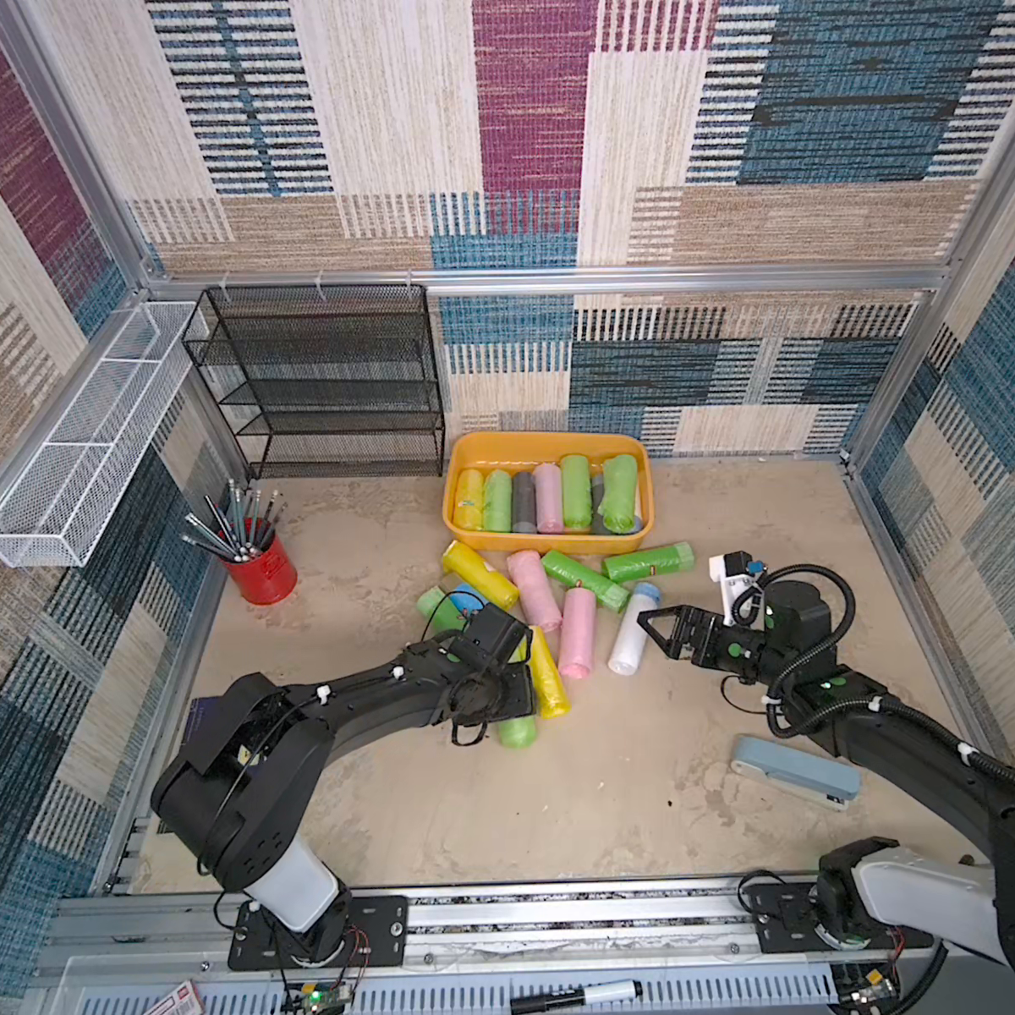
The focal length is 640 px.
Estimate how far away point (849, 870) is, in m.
0.66
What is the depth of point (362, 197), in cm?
87.1
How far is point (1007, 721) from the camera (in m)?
0.90
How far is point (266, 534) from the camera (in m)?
1.00
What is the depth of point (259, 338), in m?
1.04
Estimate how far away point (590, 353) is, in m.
1.09
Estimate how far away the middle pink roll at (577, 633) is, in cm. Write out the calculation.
Endpoints: (577, 589), (577, 677)
Physical size ≈ 13.8 cm
Apparent size = 677 - 589 = 88 px
Depth = focal length × physical size / apparent size = 640 × 13.8 / 88 = 100.4 cm
